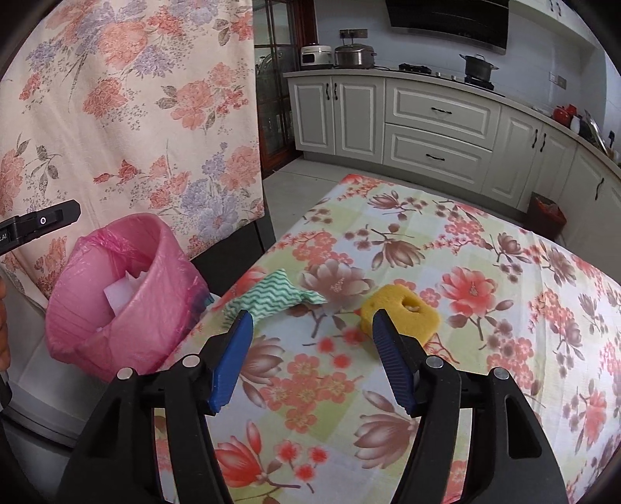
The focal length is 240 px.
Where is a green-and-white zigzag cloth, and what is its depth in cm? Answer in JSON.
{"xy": [272, 297], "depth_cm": 22.1}
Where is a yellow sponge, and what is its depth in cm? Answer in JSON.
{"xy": [404, 310], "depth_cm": 19.7}
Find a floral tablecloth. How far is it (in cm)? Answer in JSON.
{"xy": [485, 310], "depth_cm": 21.3}
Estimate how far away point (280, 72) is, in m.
1.61
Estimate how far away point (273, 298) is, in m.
0.22
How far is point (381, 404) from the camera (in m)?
0.17
